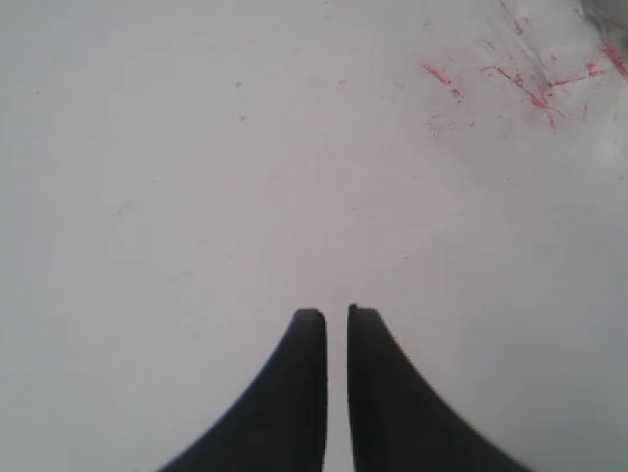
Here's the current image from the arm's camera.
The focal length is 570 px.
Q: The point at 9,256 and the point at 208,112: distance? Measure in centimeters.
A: 17 cm
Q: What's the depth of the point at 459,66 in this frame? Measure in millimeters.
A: 386 mm
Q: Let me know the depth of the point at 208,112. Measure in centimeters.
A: 42 cm
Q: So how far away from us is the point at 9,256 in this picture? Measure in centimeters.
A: 40 cm
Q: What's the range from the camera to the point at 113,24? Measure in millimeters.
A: 495 mm
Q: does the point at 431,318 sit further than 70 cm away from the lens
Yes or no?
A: no
